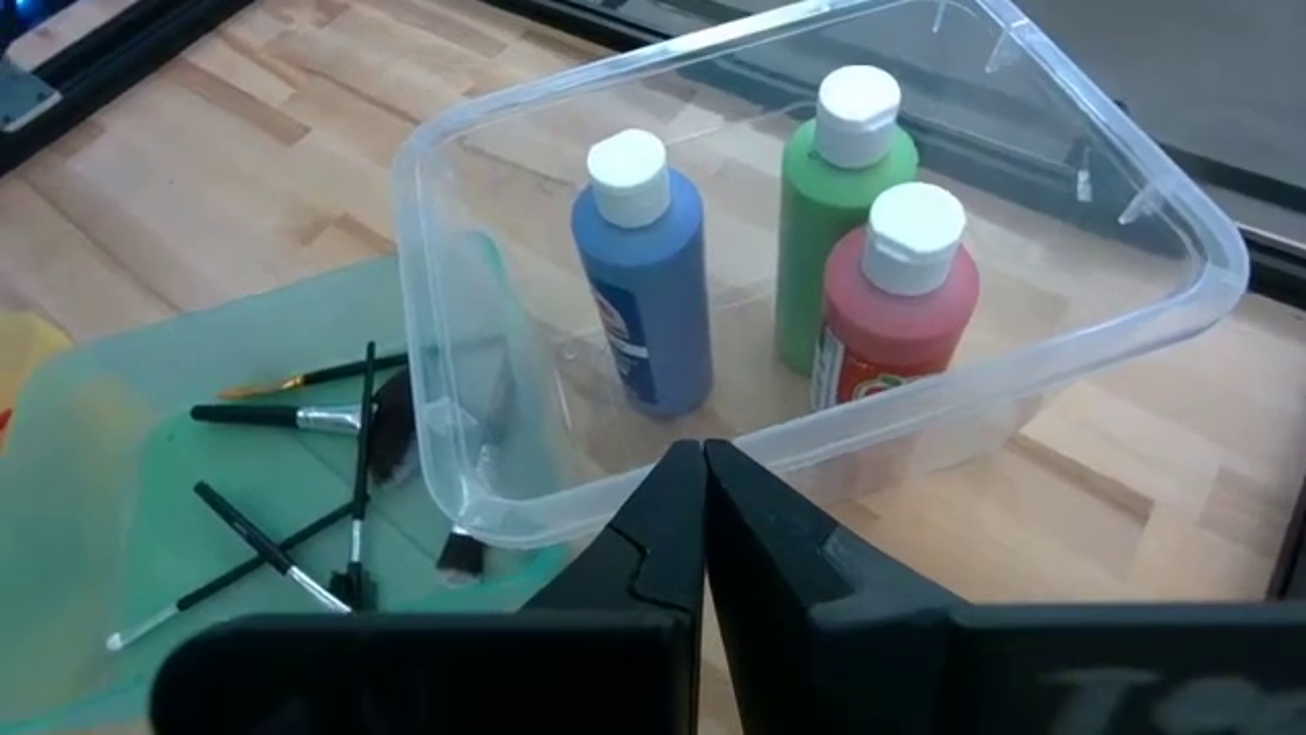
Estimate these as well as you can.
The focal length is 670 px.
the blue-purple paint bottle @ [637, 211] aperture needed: 47 millimeters.
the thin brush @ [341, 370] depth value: 391 millimeters.
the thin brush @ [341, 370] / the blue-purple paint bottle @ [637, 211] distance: 243 millimeters.
